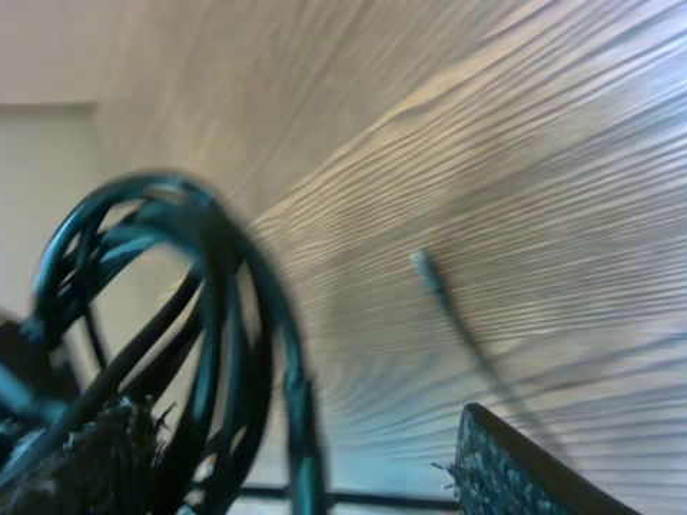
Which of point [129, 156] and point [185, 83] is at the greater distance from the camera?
point [129, 156]
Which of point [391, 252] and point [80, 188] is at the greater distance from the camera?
point [80, 188]
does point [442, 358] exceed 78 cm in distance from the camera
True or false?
False
